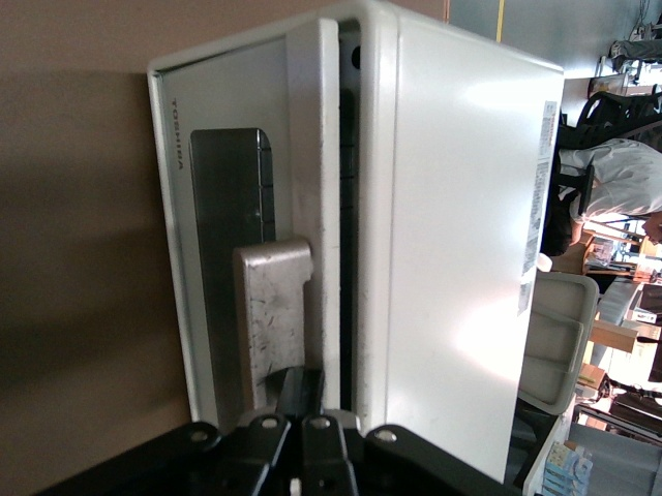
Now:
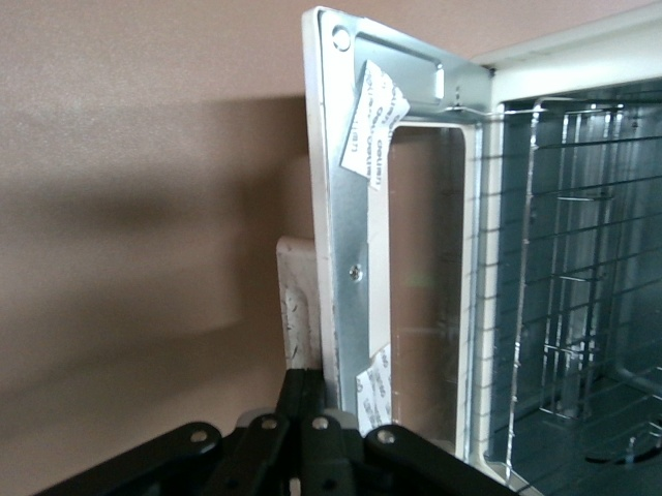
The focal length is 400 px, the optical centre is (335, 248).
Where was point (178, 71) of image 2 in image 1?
out of view
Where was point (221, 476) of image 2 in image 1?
on the gripper
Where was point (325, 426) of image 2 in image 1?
on the gripper
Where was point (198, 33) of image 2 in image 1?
out of view
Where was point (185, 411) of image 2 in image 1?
out of view
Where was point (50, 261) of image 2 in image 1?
out of view
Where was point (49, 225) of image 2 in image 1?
out of view
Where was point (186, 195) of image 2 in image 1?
out of view
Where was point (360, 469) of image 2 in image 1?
on the gripper
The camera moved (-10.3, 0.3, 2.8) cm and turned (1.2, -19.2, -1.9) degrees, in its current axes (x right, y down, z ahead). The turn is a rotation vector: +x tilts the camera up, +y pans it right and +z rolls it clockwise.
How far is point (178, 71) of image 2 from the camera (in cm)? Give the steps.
Same point in image 1: out of view, so can't triangulate
Estimated depth ≈ 19.7 cm
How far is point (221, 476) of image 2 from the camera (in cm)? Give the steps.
Same point in image 1: it moves with the camera, so can't triangulate
Estimated depth ≈ 7.9 cm
